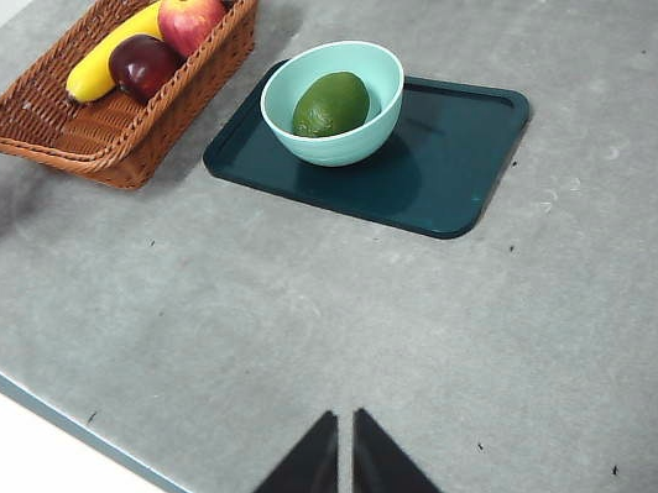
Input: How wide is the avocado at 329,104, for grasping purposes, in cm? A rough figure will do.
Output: 6 cm
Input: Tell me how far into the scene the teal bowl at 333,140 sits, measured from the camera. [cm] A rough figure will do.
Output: 42 cm
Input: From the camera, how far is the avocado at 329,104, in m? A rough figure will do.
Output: 0.45 m
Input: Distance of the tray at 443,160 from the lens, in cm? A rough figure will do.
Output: 47 cm
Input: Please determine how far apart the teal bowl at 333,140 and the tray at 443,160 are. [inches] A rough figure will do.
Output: 4 in
